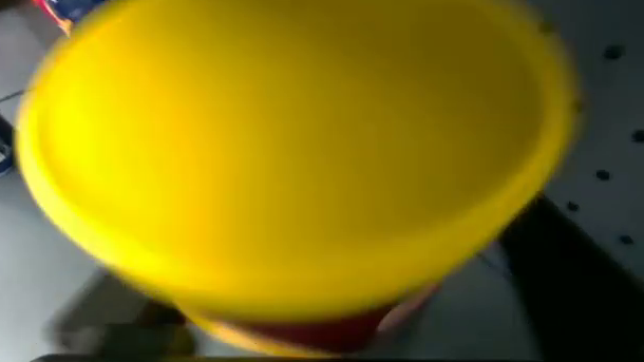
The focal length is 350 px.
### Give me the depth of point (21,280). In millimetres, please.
250

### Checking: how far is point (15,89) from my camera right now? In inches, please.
15.9

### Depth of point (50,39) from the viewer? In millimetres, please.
475

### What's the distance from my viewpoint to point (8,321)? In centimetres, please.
23.2

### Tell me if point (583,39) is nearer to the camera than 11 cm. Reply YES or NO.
NO

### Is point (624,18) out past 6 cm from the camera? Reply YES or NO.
YES

